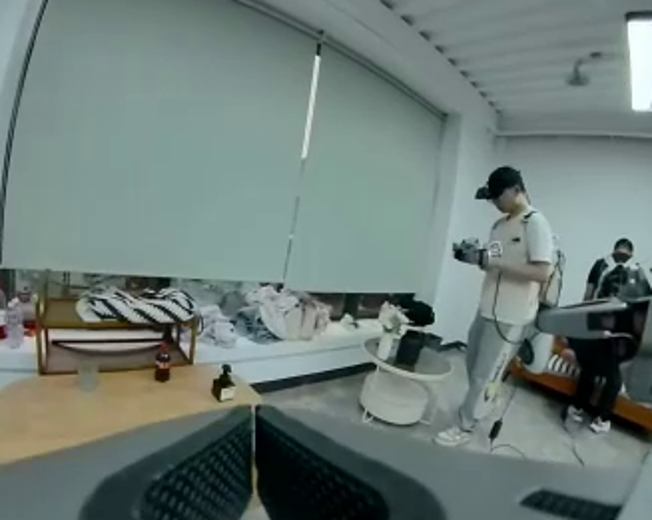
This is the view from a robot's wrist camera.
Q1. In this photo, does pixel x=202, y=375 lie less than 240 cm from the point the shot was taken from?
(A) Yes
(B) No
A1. A

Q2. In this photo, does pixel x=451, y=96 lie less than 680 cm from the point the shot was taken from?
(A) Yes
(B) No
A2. A

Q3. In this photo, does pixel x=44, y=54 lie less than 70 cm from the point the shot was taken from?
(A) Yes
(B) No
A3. B

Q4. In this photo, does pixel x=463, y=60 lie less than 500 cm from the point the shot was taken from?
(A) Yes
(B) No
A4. A

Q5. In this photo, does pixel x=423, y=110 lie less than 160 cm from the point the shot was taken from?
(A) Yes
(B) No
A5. B

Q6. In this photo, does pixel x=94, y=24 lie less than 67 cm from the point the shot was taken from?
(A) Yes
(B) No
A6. B

